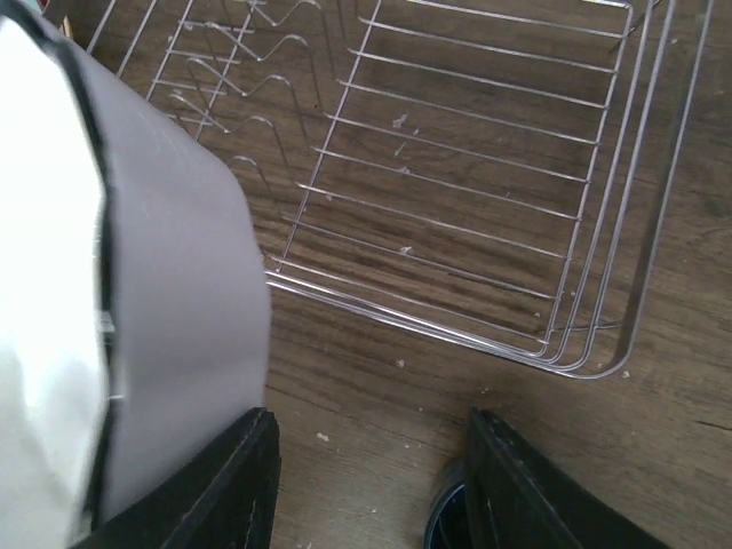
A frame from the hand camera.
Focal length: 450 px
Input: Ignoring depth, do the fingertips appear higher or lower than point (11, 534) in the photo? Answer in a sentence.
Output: The fingertips are higher in the photo.
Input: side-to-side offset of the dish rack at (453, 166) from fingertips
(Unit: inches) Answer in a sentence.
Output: The left/right displacement of the dish rack at (453, 166) relative to the tool tip is 2.6 in right.
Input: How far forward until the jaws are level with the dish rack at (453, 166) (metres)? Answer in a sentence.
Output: The remaining forward travel before the fingers are even with the dish rack at (453, 166) is 0.288 m.
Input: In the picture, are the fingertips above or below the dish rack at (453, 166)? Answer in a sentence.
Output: The fingertips appear below the dish rack at (453, 166) in the picture.
